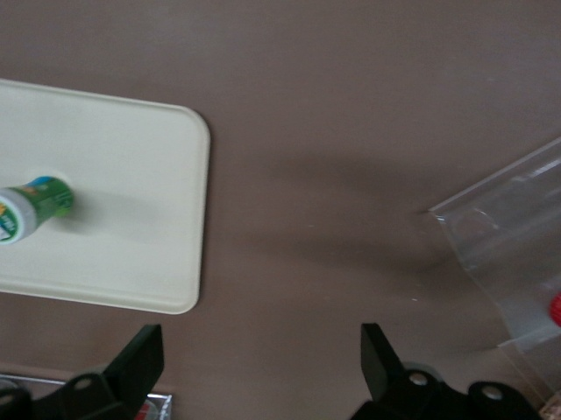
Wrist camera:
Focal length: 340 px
Depth estimate for pixel (430, 393), please. [m] Number only.
0.090
Work out how far pixel (426, 85) is from pixel (472, 341). [m] Number only.
0.354
Nearer to camera: pixel (426, 85), or pixel (49, 249)?
pixel (426, 85)
For pixel (472, 341) and pixel (127, 406), which is farther from the camera?
pixel (472, 341)
What's the distance from my viewpoint to pixel (446, 119)? [m] Number only.
0.371
Give me the range from the camera to pixel (344, 336). [m] Number only.
0.468
How much is the distance from pixel (430, 393) to pixel (127, 406)? [m] Number only.
0.093
